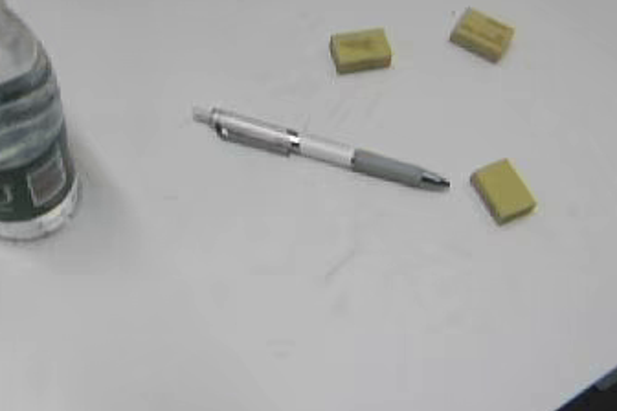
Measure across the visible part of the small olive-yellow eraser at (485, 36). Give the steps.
True span ≈ 3.3 cm
Edges: (457, 22), (508, 48)
Apparent span = √((508 - 457)² + (48 - 22)²) = 57 px
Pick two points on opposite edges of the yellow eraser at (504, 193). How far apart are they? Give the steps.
True span ≈ 3.3 cm
Edges: (487, 166), (519, 216)
Apparent span = √((519 - 487)² + (216 - 166)²) = 59 px
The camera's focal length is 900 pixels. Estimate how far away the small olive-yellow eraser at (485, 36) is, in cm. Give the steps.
Depth = focal length × true span / apparent span = 900 × 3.3 / 57 = 52.1 cm
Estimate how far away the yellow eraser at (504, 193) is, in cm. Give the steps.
Depth = focal length × true span / apparent span = 900 × 3.3 / 59 = 50.3 cm
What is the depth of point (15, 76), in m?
0.370
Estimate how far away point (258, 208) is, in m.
0.494
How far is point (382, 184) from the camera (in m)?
0.504
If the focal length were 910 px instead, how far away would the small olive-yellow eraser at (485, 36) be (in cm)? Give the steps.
Depth = focal length × true span / apparent span = 910 × 3.3 / 57 = 52.7 cm
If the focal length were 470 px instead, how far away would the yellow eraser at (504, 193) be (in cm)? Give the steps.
Depth = focal length × true span / apparent span = 470 × 3.3 / 59 = 26.3 cm
